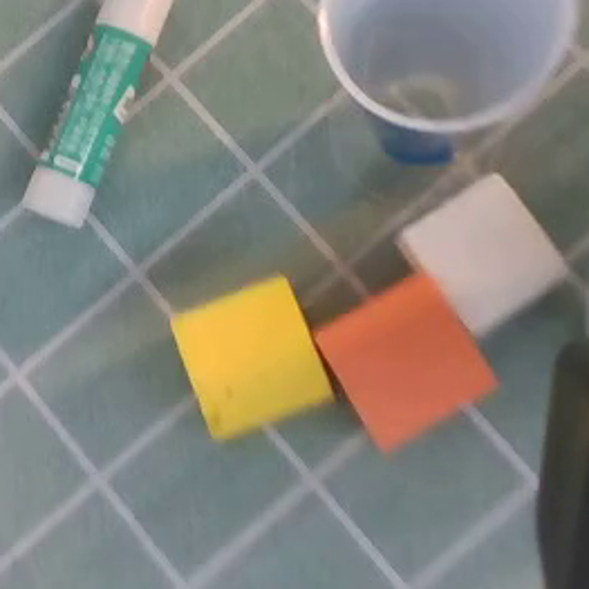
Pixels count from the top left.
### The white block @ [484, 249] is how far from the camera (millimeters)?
374 mm

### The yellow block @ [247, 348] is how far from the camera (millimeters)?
370 mm

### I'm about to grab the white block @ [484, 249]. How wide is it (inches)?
1.3 in

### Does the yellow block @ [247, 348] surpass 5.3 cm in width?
No

